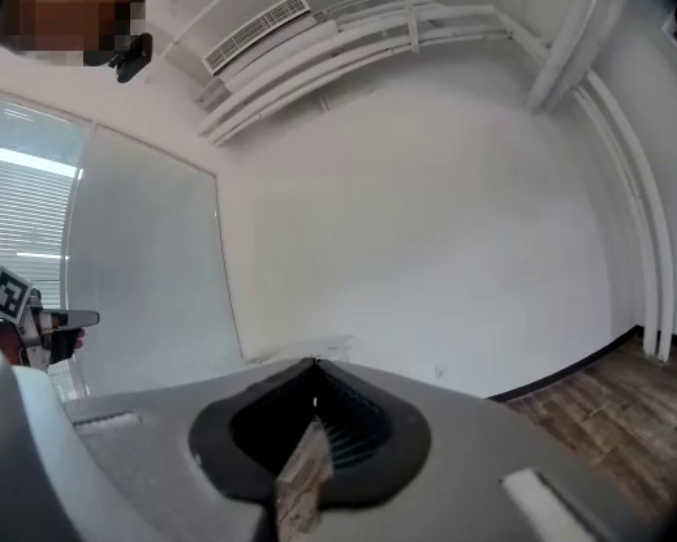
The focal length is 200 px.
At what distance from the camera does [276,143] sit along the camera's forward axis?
61.42 inches

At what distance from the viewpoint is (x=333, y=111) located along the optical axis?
4.520 ft

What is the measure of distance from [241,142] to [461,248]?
7.361 feet

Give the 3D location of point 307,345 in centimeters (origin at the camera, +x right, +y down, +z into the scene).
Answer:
(-21.2, 54.1, 135.3)

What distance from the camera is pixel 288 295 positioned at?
1487mm

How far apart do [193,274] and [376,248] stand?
1.25 metres

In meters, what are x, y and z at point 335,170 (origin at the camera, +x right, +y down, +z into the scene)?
(-0.012, -0.753, 1.373)

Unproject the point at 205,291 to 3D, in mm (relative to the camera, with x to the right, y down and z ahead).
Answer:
(-923, 146, 1178)

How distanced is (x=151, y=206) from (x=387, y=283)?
5.220ft

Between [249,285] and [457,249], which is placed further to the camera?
[249,285]

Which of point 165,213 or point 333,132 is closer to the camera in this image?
point 165,213

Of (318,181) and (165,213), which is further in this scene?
(318,181)

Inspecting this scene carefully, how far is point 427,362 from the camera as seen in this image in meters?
1.16

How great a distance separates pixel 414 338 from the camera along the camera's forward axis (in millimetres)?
1189

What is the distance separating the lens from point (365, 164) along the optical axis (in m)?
1.30

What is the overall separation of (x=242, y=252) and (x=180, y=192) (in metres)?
0.71

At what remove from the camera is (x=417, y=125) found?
3.850 ft

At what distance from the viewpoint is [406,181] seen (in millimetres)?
1211

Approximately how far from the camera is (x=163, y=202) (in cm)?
95.5

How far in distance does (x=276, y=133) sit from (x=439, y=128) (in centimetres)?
139.1

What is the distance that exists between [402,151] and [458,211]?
546mm
